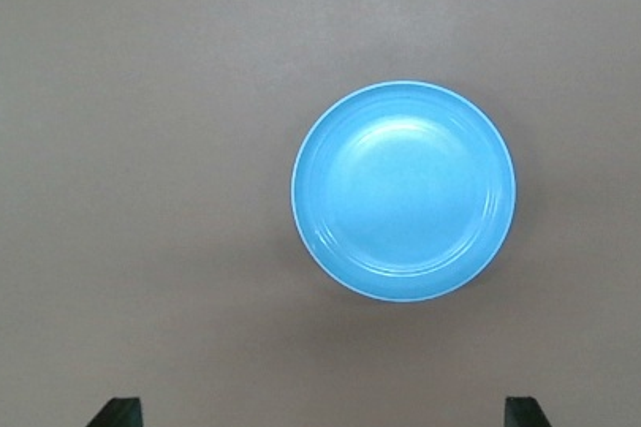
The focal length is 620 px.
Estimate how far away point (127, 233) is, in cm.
57.7
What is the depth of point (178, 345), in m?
0.589
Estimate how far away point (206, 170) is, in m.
0.567
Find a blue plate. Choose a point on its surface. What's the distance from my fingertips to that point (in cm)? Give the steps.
Where the fingertips would meet: pixel (325, 410), depth ≈ 16.4 cm
Blue plate: pixel (402, 176), depth ≈ 56.0 cm
Ahead = object depth - fingertip depth = 56.0 - 16.4 = 39.6 cm
Right of the fingertips ≈ 4.5 cm
Down from the fingertips ≈ -6.5 cm
Straight-line distance = sqrt(ahead^2 + right^2 + down^2) = sqrt(39.6^2 + 4.5^2 + (-6.5)^2) = 40.4 cm
